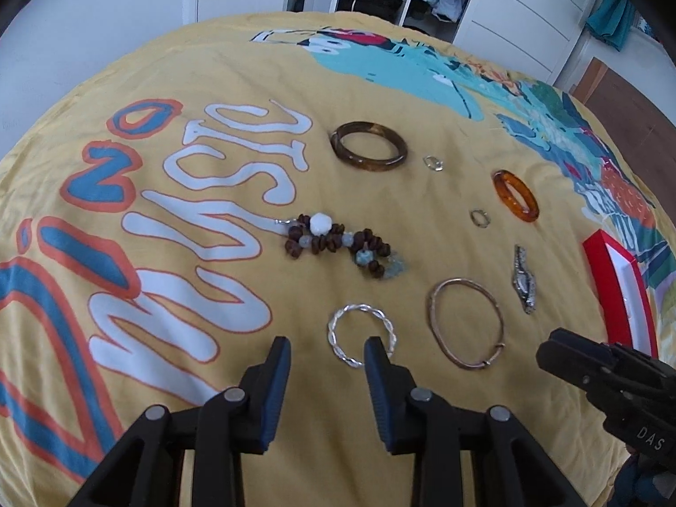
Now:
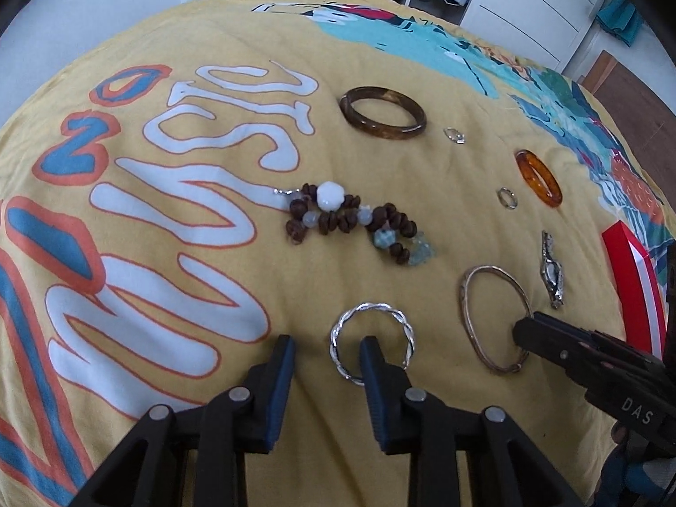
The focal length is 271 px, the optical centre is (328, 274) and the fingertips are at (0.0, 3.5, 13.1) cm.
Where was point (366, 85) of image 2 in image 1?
[354, 120]
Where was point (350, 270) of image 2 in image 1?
[337, 280]
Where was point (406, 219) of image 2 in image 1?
[380, 242]
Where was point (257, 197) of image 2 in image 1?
[261, 224]
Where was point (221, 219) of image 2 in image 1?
[232, 240]
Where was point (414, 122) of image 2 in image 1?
[396, 153]
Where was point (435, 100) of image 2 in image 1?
[418, 129]
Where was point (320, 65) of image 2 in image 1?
[314, 101]
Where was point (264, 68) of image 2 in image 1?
[265, 107]
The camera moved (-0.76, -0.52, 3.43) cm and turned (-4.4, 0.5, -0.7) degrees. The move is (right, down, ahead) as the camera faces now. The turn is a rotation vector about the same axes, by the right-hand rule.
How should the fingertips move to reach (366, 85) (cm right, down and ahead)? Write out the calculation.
Match in image 1: (354, 120)
Lens distortion: too large to triangulate
Depth by eye ~ 21.0 cm
Right of the camera ~ 3.6 cm
Down from the camera ~ -17.9 cm
From the fingertips = (right, down, depth) - fingertips = (3.6, -17.9, 21.0) - (0.0, 3.5, 13.1) = (3.6, -21.4, 7.9) cm
Between the fingers? no
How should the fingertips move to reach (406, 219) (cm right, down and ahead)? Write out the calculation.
Match in image 1: (380, 242)
Lens distortion: small
Without the rotation = (380, 242) rotated by (4.4, -0.5, 0.7) degrees = (379, 221)
Disparity in x = 379 - 406 = -27 px
Pixels from centre = 379 - 328 = 51 px
Depth = (focal length * move right - pixels from centre * move ahead) / disparity = (271 * (-0.76) - 51 * 3.43) / (-27) = (-205.96 - 174.93) / (-27) = -380.89 / (-27) = 14.1 cm
Right of the camera ~ 4.2 cm
Down from the camera ~ -3.0 cm
From the fingertips = (right, down, depth) - fingertips = (4.2, -3.0, 14.1) - (0.0, 3.5, 13.1) = (4.2, -6.5, 1.0) cm
Between the fingers? no
